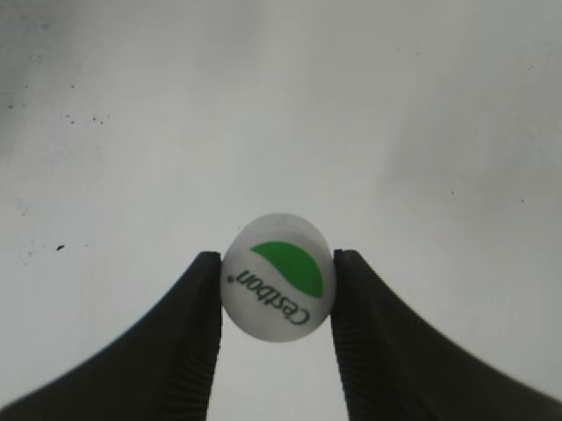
depth from camera for the surface at (19, 394)
Answer: 20.0 centimetres
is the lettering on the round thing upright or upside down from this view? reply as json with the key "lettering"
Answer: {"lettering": "upside down"}
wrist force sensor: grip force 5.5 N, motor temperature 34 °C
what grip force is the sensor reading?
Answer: 5.5 N
As seen in the photo, which lies farther from the camera: the surface at (249, 214) or the cap at pixel (277, 277)?
Answer: The surface at (249, 214)
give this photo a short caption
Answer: white cestbon cap between gripper fingers
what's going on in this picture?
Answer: a round white cap with a green leaf shape and cestbon lettering sits between two dark gripper fingers, over a pale surface with a few dark specks.
